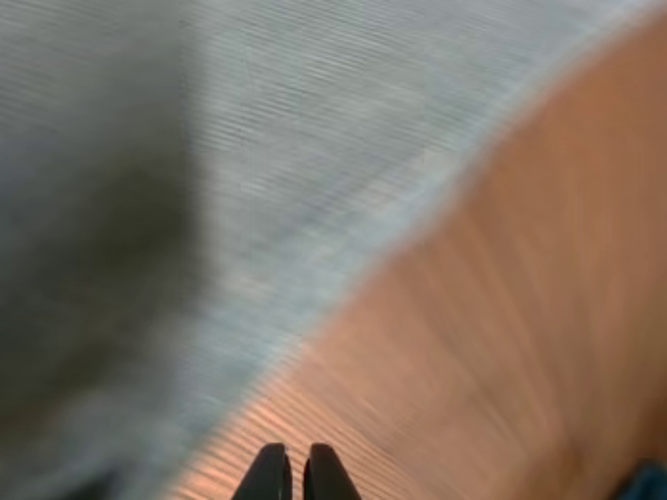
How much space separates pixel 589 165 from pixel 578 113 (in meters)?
0.04

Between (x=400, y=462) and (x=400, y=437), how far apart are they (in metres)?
0.02

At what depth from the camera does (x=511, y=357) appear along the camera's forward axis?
336mm

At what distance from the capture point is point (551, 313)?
1.175ft

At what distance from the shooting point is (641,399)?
65.7 cm

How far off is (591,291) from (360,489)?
21.2 centimetres

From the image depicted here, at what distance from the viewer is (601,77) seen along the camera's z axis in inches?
11.39

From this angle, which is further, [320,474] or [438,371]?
[438,371]

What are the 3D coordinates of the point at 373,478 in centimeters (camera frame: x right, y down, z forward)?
(1.7, 9.9, 27.0)

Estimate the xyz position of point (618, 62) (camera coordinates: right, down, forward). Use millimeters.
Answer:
(133, -89, 297)

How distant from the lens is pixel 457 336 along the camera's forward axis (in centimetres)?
27.9

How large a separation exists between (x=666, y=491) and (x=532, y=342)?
663 mm

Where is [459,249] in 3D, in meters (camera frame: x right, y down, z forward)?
(0.050, 0.000, 0.251)

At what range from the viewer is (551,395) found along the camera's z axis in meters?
0.42

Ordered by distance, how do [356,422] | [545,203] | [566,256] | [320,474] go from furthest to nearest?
[566,256] > [545,203] > [356,422] > [320,474]

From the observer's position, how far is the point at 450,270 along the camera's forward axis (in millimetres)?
251

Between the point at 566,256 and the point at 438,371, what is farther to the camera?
the point at 566,256

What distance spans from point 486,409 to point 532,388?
0.193ft

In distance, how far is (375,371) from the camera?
238 millimetres

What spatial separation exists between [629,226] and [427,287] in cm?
22.0

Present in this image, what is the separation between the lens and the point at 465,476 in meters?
0.35

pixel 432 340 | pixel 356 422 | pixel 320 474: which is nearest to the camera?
pixel 320 474

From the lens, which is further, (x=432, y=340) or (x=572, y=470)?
(x=572, y=470)
